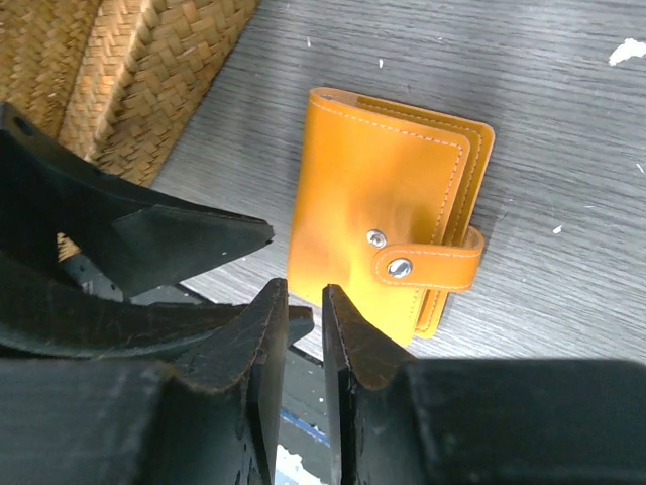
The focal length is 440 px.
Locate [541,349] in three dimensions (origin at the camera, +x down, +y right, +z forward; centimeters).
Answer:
(4.7, 9.6, 19.2)

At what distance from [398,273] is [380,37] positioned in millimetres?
93

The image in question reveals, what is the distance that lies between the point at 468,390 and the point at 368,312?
176 millimetres

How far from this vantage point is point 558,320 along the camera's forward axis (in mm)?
183

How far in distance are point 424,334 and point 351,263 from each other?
4.9 cm

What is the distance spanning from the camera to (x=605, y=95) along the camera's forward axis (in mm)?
145

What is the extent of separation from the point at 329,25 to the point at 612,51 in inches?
4.04

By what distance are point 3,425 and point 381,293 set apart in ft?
0.58

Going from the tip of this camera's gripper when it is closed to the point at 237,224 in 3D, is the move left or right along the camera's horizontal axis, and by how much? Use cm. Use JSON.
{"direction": "left", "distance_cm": 3.3}

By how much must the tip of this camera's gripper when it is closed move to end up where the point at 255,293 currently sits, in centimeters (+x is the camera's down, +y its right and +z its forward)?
(1.5, -3.6, 12.5)

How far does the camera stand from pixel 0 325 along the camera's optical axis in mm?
93

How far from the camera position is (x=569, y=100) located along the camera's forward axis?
150mm

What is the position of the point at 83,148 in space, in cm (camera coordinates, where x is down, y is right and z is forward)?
(-6.6, -16.8, 30.1)

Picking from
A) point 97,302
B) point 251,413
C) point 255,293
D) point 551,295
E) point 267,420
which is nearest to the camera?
point 251,413

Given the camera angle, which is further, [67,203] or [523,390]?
[67,203]

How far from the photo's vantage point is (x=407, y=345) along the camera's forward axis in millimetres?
229

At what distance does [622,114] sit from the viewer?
0.14 m

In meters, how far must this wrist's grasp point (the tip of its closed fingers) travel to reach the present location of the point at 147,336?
0.05

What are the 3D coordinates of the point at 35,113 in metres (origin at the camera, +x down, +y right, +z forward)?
(-0.083, -0.186, 0.275)

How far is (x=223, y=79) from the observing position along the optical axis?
22.0cm

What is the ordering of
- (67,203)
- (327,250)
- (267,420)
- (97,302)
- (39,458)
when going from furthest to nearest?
(327,250) → (67,203) → (97,302) → (267,420) → (39,458)

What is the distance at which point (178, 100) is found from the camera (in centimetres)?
20.7

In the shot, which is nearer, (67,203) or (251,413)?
(251,413)

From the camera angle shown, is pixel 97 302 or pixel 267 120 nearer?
pixel 97 302

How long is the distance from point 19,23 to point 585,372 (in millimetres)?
277

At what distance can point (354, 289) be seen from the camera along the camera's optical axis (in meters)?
0.21

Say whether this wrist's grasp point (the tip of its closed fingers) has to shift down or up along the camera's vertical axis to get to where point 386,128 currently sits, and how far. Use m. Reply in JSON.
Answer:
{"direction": "up", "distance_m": 0.060}
